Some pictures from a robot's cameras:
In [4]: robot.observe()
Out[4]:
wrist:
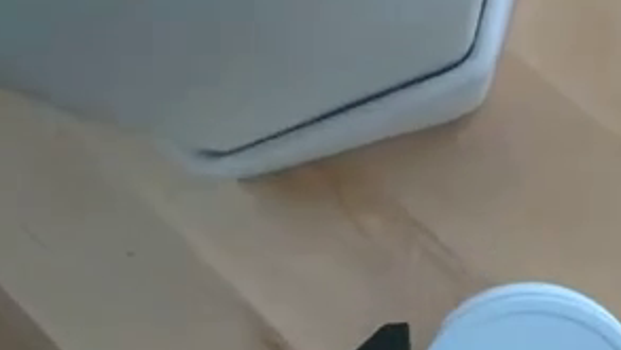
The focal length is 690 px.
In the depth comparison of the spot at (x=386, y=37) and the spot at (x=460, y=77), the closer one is the spot at (x=386, y=37).
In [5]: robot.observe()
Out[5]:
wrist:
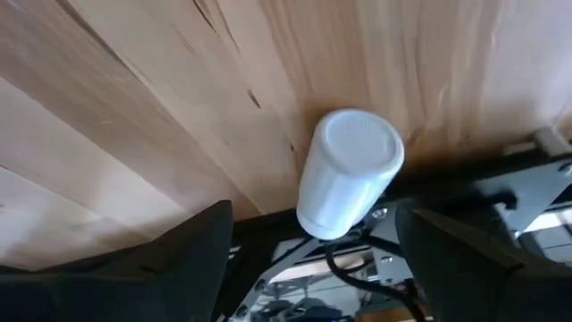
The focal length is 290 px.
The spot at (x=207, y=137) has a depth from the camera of 15.0 centimeters.
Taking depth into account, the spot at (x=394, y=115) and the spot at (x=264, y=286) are 14.7 centimeters apart.
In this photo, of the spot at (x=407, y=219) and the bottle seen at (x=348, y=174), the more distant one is the bottle seen at (x=348, y=174).
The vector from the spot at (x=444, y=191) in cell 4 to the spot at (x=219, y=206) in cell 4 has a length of 5.9 centimeters.
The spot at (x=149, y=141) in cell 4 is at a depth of 19.9 centimeters.
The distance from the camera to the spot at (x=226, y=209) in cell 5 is 9.8 centimeters.
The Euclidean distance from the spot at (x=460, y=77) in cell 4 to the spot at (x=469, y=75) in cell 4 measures 0.2 centimeters.
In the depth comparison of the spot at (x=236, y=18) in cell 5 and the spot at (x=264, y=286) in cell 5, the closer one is the spot at (x=236, y=18) in cell 5.
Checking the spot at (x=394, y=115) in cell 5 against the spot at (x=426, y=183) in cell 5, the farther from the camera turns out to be the spot at (x=426, y=183) in cell 5.
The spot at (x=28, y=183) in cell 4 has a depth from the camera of 21.1 centimeters.
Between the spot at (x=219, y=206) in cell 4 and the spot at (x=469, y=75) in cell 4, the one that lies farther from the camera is the spot at (x=219, y=206) in cell 4.
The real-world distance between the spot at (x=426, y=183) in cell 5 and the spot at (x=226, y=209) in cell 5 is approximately 13.8 centimeters.
